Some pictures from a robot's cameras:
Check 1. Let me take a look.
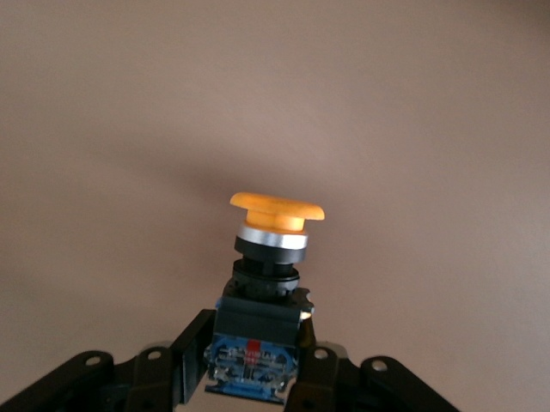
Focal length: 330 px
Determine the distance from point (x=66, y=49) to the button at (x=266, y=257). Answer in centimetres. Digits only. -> 32.9
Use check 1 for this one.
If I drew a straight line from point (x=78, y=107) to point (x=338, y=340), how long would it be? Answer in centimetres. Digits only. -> 37.7
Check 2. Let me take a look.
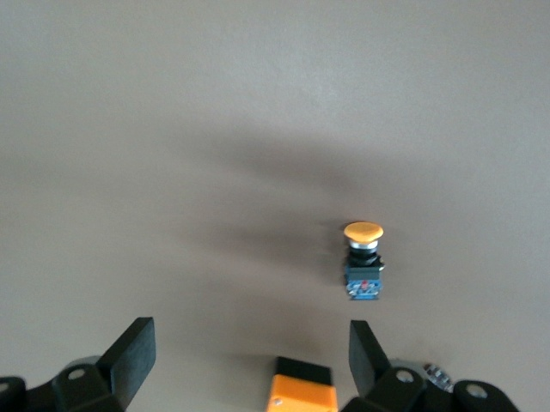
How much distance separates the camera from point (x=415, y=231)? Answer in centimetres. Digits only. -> 36.0
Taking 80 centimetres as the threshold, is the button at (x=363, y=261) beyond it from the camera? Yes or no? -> no
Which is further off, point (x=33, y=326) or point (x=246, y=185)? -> point (x=33, y=326)
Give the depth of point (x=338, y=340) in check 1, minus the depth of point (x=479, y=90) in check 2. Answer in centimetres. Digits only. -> 6.8
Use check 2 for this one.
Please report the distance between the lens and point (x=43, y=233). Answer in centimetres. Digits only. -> 39.4
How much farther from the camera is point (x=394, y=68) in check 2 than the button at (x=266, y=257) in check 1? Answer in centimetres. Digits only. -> 18.6
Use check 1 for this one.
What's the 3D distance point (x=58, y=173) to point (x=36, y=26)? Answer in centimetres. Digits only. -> 14.3
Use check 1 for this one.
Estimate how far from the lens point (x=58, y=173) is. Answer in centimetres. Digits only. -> 34.3
